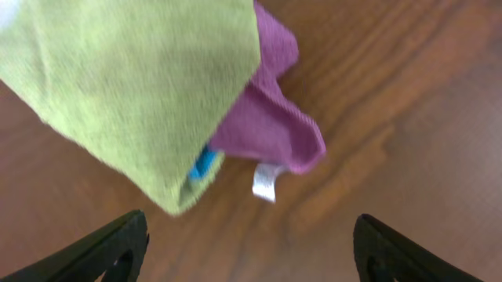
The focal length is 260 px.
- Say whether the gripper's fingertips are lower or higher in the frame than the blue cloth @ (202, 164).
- Lower.
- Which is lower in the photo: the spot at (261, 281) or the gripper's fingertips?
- The spot at (261, 281).
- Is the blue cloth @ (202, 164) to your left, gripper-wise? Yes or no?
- Yes
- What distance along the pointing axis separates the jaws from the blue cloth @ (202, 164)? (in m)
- About 0.093 metres.
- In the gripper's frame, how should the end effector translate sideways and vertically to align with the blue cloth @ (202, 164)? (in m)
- Left: 0.035 metres; down: 0.025 metres.
